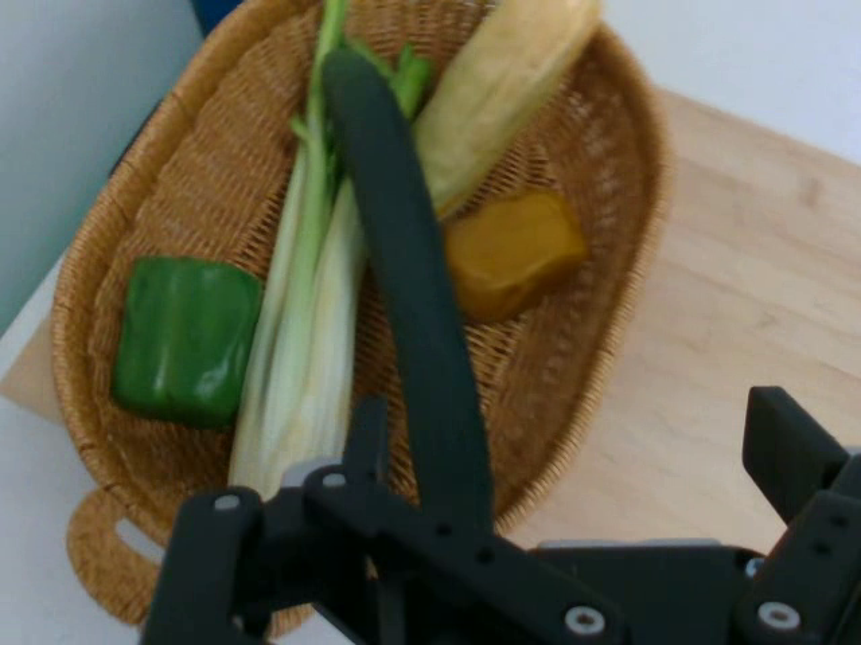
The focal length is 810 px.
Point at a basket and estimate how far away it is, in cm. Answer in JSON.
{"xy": [202, 147], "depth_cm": 45.9}
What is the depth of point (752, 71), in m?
0.543
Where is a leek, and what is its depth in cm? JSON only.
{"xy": [303, 364], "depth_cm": 40.4}
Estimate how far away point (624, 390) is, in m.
0.459
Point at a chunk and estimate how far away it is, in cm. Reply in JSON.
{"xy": [514, 250], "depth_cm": 42.5}
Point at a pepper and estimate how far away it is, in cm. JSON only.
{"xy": [186, 340], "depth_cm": 38.8}
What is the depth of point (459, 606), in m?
0.105
